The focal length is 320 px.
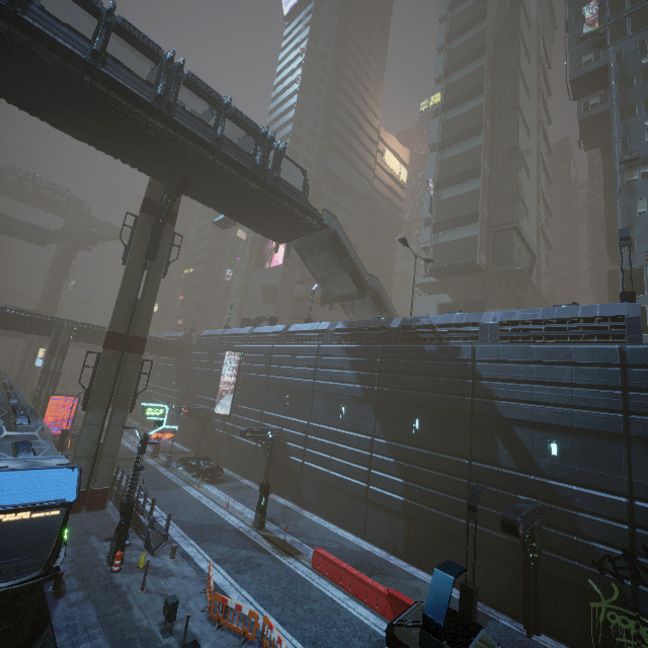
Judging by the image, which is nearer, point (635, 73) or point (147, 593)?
point (147, 593)

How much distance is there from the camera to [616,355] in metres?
13.6

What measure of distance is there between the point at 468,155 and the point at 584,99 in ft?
42.8

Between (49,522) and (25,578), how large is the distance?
207 cm

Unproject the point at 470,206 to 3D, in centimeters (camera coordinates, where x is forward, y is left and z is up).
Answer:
(3841, -1734, 1398)

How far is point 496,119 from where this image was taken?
41594 millimetres

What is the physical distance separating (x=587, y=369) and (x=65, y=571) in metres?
23.3

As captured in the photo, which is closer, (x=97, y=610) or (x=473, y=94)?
(x=97, y=610)

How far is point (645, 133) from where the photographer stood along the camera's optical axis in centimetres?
2625

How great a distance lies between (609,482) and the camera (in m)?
13.0

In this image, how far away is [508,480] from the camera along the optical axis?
15.1 metres

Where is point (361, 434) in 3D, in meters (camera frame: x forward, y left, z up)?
(21.42, -2.51, -7.33)

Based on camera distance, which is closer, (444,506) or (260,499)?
(444,506)

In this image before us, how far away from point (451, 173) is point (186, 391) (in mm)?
43318

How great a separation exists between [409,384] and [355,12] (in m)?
77.0

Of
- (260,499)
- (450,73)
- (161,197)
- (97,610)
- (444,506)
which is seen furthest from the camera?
(450,73)

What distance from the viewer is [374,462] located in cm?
2016

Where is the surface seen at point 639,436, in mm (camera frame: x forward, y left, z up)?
(12602, -12267, -4391)

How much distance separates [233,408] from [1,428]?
1752cm

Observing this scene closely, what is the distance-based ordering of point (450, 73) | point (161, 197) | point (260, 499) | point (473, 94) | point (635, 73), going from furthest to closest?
point (450, 73), point (473, 94), point (635, 73), point (161, 197), point (260, 499)

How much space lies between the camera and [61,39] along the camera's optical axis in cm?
1384

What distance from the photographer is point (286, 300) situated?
52.1 m

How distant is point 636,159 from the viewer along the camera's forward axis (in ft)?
85.7
